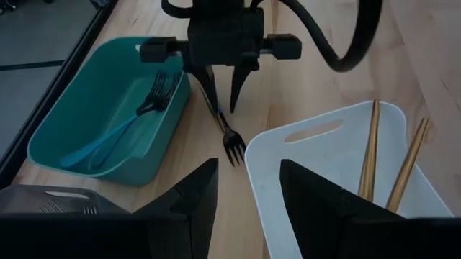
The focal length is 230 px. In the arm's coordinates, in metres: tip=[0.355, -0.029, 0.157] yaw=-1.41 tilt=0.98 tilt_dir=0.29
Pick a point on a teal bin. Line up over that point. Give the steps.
Teal bin: pixel (108, 108)
Where the gripper would land: (274, 239)
Error right in the image ≈ -0.241 m
Error up in the image ≈ 0.201 m
Image right, in the arm's axes = (cos(yaw), sin(yaw)) = (cos(-1.41), sin(-1.41)) = (0.160, -0.987)
Image up, in the arm's axes = (-sin(yaw), cos(yaw)) = (0.987, 0.160)
Move = error right × image right + error up × image up = -0.241 × (0.160, -0.987) + 0.201 × (0.987, 0.160) = (0.160, 0.270) m
New position = tip + move = (0.355, -0.029) + (0.160, 0.270) = (0.515, 0.241) m
Distance to move = √(0.160² + 0.270²) = 0.314 m
Lined up to begin with (within 0.02 m)? 0.314 ≥ 0.02, so no
